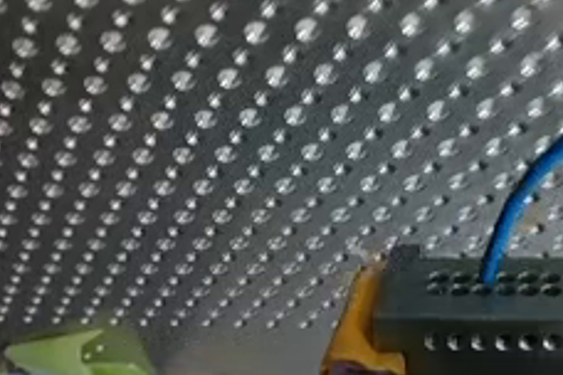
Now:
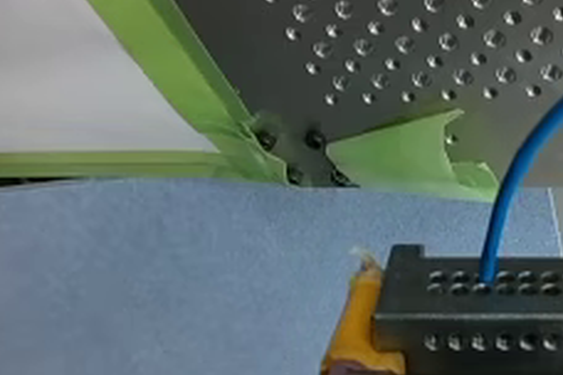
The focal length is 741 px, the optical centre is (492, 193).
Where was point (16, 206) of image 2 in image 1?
out of view
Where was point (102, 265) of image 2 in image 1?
out of view
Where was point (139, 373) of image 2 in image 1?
out of view
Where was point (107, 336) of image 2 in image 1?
out of view
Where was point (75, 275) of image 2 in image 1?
out of view
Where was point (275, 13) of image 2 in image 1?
out of view
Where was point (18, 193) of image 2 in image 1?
out of view
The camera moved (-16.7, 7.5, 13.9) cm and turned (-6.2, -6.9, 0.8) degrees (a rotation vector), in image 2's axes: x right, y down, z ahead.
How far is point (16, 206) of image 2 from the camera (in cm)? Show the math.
Match in image 1: out of view, so can't triangulate
Depth ≈ 49.9 cm
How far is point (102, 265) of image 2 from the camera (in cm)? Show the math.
Match in image 1: out of view, so can't triangulate
Depth ≈ 52.4 cm
